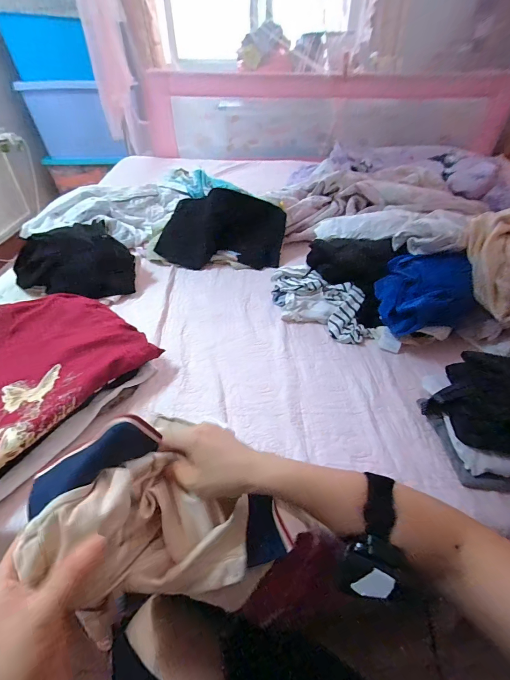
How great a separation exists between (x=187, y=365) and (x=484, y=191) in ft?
4.849

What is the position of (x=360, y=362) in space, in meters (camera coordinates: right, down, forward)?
(0.205, 0.044, 0.635)

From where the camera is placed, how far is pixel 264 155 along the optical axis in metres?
1.877

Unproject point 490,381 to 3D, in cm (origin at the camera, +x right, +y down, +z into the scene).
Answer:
(37.6, 6.7, 52.0)

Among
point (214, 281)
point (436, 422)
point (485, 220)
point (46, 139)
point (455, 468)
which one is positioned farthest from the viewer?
point (46, 139)

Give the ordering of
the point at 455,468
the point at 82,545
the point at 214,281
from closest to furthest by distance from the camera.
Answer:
the point at 82,545
the point at 455,468
the point at 214,281

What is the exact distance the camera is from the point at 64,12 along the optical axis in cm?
187.4

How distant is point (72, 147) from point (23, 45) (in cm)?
54.8

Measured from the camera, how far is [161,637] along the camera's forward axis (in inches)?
15.95

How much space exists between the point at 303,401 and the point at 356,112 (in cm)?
170.4

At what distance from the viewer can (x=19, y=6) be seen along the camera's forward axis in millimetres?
1843

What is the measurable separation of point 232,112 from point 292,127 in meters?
0.336

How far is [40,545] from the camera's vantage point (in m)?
0.233

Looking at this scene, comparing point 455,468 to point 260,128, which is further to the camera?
point 260,128

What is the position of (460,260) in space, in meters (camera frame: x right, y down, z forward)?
(0.421, -0.163, 0.668)

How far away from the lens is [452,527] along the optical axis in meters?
0.284

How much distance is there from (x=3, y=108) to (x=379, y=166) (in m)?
2.306

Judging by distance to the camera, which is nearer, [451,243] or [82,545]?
[82,545]

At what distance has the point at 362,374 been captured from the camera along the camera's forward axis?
0.606m

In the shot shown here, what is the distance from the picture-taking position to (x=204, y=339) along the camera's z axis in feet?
2.175

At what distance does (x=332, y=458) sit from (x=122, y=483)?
0.299 m

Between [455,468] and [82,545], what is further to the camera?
[455,468]

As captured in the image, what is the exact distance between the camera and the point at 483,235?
2.138ft
